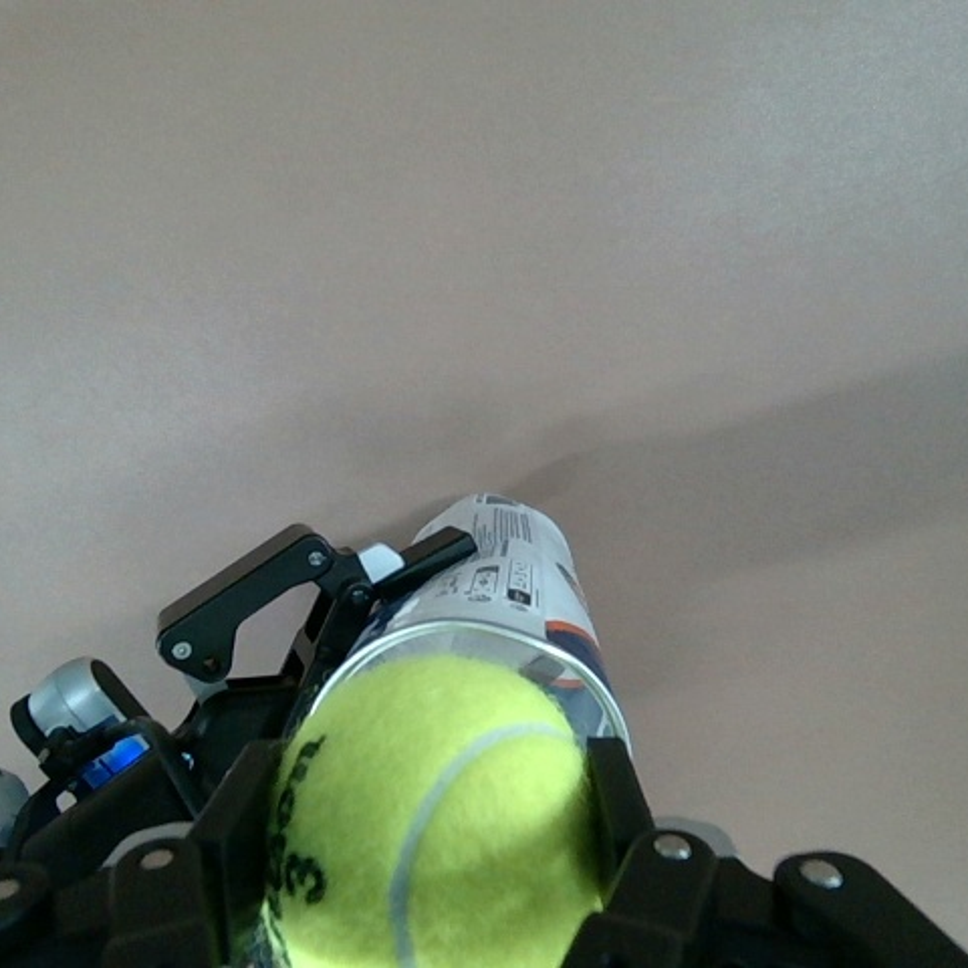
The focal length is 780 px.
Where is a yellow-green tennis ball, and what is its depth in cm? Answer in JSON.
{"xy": [430, 835], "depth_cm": 11.8}
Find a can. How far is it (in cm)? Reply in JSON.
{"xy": [511, 610], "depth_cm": 19.9}
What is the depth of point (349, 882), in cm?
11.7
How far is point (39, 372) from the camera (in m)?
0.420
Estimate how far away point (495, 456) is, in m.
0.400
